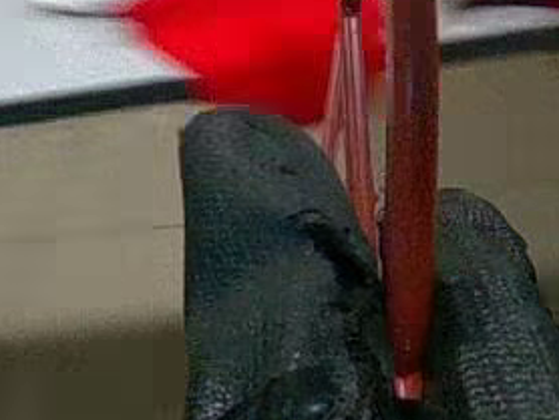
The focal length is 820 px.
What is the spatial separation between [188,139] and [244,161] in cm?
1.0

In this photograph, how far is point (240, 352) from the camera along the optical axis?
62 mm

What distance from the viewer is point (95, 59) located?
1.445 ft

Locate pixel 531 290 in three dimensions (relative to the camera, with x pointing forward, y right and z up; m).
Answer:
(0.070, 0.022, -0.007)

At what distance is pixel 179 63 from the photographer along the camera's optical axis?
409 millimetres

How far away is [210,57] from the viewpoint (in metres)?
0.402

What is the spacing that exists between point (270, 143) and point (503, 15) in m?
0.324

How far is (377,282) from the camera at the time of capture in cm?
6.9

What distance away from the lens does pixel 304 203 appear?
72 mm

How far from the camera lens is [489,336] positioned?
0.209ft

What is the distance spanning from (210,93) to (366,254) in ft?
1.103

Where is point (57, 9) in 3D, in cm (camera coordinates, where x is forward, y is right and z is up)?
(50.2, -13.7, 12.4)

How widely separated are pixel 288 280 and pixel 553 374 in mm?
21

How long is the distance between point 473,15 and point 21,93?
23.1cm

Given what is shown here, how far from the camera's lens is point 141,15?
45.0 centimetres

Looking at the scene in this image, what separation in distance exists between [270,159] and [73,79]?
14.54 inches

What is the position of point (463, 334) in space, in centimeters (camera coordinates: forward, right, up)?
(6.4, 1.4, -1.0)

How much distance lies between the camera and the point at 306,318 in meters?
0.062
